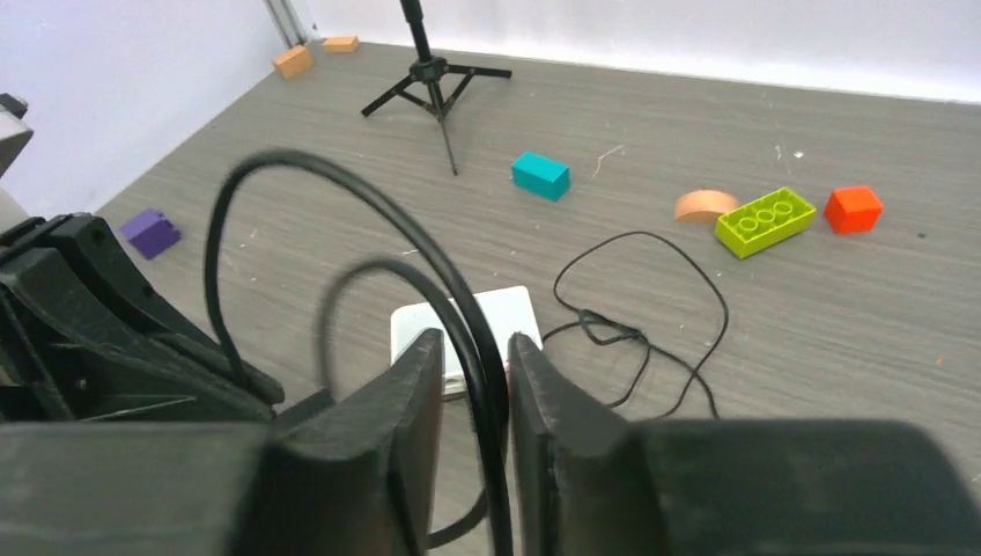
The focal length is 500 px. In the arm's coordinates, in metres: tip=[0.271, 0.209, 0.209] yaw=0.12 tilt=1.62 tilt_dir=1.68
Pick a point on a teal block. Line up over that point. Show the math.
Teal block: at (540, 175)
Where the gripper would land: (546, 538)
Error right in the picture ≈ 0.025 m
Error up in the picture ≈ 0.292 m
Picture right, in the arm's axes = (cos(yaw), sin(yaw)) = (cos(0.12), sin(0.12)) = (0.993, 0.120)
Picture up, in the arm's axes = (-sin(yaw), cos(yaw)) = (-0.120, 0.993)
Move = error right × picture right + error up × picture up = 0.025 × (0.993, 0.120) + 0.292 × (-0.120, 0.993) = (-0.010, 0.293) m
Goal = tip + move = (0.271, 0.209) + (-0.010, 0.293) = (0.261, 0.502) m
Distance to move = √((-0.010)² + 0.293²) = 0.293 m
Lined up already (within 0.02 m)? 0.293 ≥ 0.02, so no
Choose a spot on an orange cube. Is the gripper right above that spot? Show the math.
Orange cube: at (854, 209)
Where the gripper would land: (546, 538)
Error right in the picture ≈ 0.250 m
Error up in the picture ≈ 0.202 m
Picture right, in the arm's axes = (cos(yaw), sin(yaw)) = (cos(0.12), sin(0.12)) = (0.993, 0.120)
Picture up, in the arm's axes = (-sin(yaw), cos(yaw)) = (-0.120, 0.993)
Move = error right × picture right + error up × picture up = 0.250 × (0.993, 0.120) + 0.202 × (-0.120, 0.993) = (0.224, 0.231) m
Goal = tip + move = (0.271, 0.209) + (0.224, 0.231) = (0.495, 0.440) m
Distance to move = √(0.224² + 0.231²) = 0.322 m
Lined up (within 0.02 m)? 0.322 ≥ 0.02, so no
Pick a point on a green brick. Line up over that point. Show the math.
Green brick: at (764, 220)
Where the gripper would land: (546, 538)
Error right in the picture ≈ 0.188 m
Error up in the picture ≈ 0.204 m
Picture right, in the arm's axes = (cos(yaw), sin(yaw)) = (cos(0.12), sin(0.12)) = (0.993, 0.120)
Picture up, in the arm's axes = (-sin(yaw), cos(yaw)) = (-0.120, 0.993)
Move = error right × picture right + error up × picture up = 0.188 × (0.993, 0.120) + 0.204 × (-0.120, 0.993) = (0.162, 0.225) m
Goal = tip + move = (0.271, 0.209) + (0.162, 0.225) = (0.433, 0.434) m
Distance to move = √(0.162² + 0.225²) = 0.277 m
Lined up already (within 0.02 m)? 0.277 ≥ 0.02, so no
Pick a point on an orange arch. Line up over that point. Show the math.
Orange arch: at (706, 205)
Where the gripper would land: (546, 538)
Error right in the picture ≈ 0.154 m
Error up in the picture ≈ 0.236 m
Picture right, in the arm's axes = (cos(yaw), sin(yaw)) = (cos(0.12), sin(0.12)) = (0.993, 0.120)
Picture up, in the arm's axes = (-sin(yaw), cos(yaw)) = (-0.120, 0.993)
Move = error right × picture right + error up × picture up = 0.154 × (0.993, 0.120) + 0.236 × (-0.120, 0.993) = (0.125, 0.253) m
Goal = tip + move = (0.271, 0.209) + (0.125, 0.253) = (0.396, 0.462) m
Distance to move = √(0.125² + 0.253²) = 0.282 m
Lined up already (within 0.02 m)? 0.282 ≥ 0.02, so no
